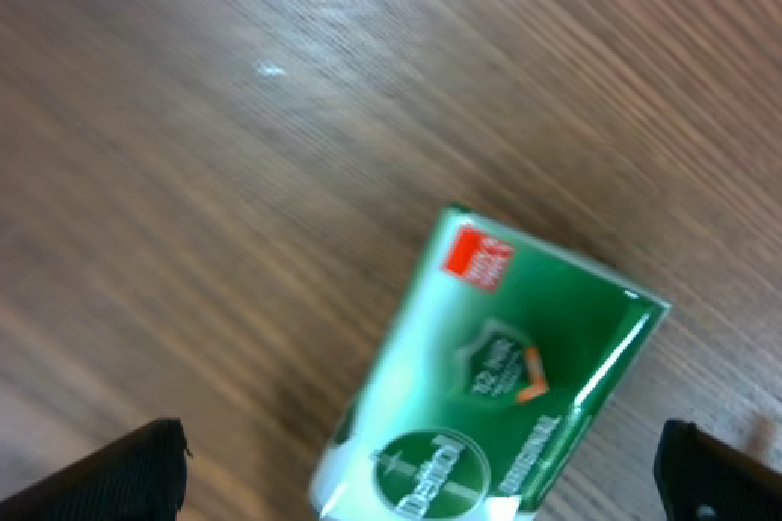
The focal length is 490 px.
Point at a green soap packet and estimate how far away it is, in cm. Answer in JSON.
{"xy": [524, 323], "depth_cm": 11.5}
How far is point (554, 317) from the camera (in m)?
0.115
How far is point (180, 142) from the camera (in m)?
0.133
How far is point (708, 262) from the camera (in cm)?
13.8
